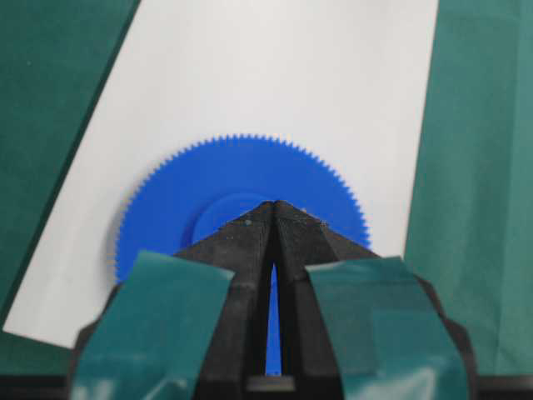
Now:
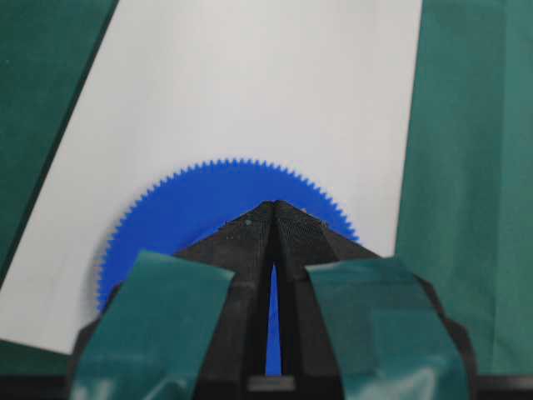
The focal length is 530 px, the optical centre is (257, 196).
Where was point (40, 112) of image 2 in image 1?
[60, 114]
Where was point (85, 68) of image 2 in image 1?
[104, 72]
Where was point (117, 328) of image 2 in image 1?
on the gripper
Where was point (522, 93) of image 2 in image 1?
out of view
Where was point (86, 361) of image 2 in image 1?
on the gripper
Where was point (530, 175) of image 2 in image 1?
out of view
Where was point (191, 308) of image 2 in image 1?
on the gripper
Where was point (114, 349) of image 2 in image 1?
on the gripper
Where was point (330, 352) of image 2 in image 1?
on the gripper
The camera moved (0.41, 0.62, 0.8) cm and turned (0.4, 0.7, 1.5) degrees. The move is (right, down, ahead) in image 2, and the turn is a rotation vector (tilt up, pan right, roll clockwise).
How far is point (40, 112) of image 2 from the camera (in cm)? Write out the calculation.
Match in image 1: (60, 114)
Lens distortion: small
With the camera's turn undone = (60, 114) rotated by (-0.4, -0.7, -1.5) degrees = (51, 123)
Shift in x = 51 - 40 = 11 px
Pixels from centre = 51 - 257 = -206 px
Depth = (focal length * move right - pixels from centre * move ahead) / shift = (530 * 0.41 - (-206) * 0.8) / 11 = (217.3 - (-164.8)) / 11 = 382.1 / 11 = 34.7 cm
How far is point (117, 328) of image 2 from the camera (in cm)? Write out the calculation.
Match in image 1: it moves with the camera, so can't triangulate
Depth: about 7.2 cm
